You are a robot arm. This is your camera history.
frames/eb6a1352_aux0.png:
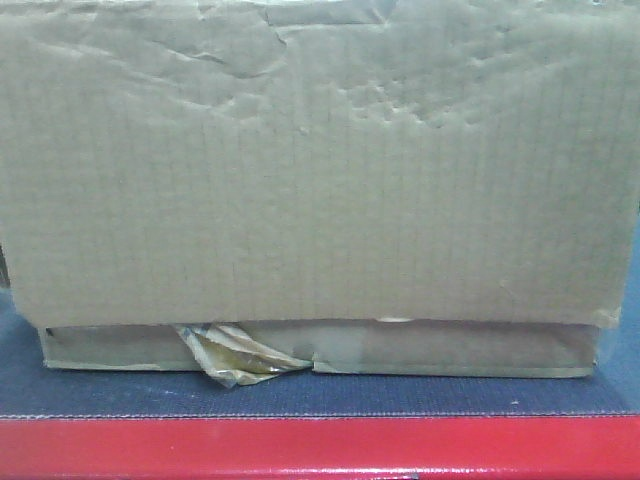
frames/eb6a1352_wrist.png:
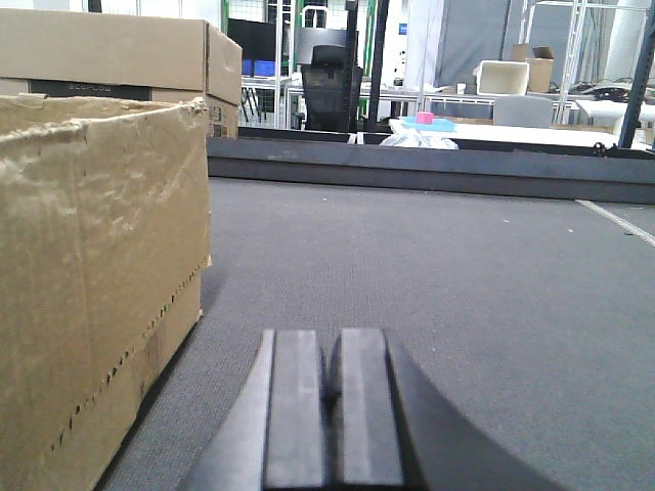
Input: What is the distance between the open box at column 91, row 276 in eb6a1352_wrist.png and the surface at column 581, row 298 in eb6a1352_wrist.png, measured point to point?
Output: 506 mm.
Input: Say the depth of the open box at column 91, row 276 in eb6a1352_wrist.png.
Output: 247 mm.
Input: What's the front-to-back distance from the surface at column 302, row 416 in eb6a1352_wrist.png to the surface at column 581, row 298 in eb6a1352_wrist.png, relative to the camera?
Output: 476 mm.
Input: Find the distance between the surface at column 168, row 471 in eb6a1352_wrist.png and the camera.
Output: 295 mm.
